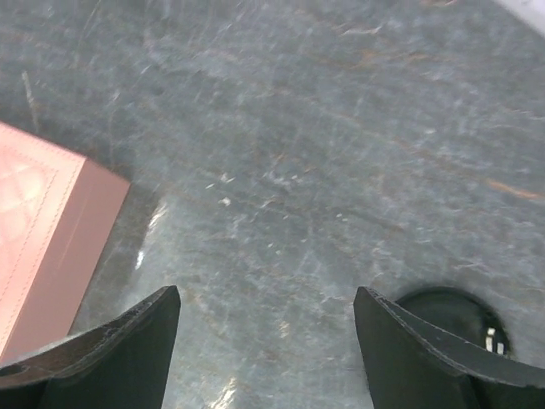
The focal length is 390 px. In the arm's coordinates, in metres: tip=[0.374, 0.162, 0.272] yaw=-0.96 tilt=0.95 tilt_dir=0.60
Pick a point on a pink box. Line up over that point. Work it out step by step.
Pink box: at (36, 207)
Spot straight below the gripper: (262, 282)
Gap right in the picture ≈ -0.174 m
Gap up in the picture ≈ 0.061 m
Picture right, in the arm's axes = (cos(yaw), sin(yaw)) = (cos(-0.96), sin(-0.96)) = (0.574, -0.819)
Picture up, in the arm's axes = (-sin(yaw), cos(yaw)) = (0.819, 0.574)
Move = gap right · picture right + gap up · picture up = -0.174 · (0.574, -0.819) + 0.061 · (0.819, 0.574) = (-0.050, 0.178) m
Target = tip + move = (0.374, 0.162) + (-0.050, 0.178) = (0.324, 0.340) m
Distance to move = √((-0.050)² + 0.178²) = 0.185 m
Lined up before moving (within 0.02 m)? 0.185 ≥ 0.02, so no
